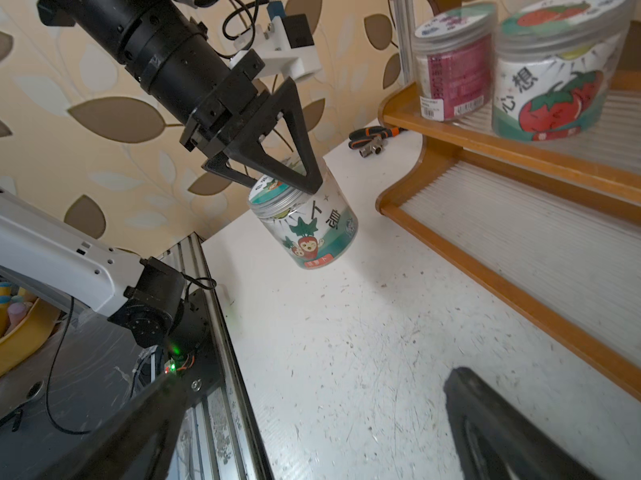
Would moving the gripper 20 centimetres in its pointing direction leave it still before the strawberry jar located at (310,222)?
no
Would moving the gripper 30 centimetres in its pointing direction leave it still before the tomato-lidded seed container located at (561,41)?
no
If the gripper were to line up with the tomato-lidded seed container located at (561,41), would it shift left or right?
right
